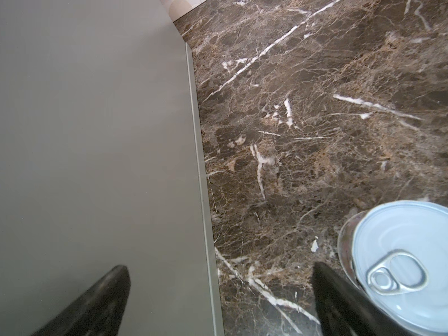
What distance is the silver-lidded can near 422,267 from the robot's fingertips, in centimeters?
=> approximately 13 centimeters
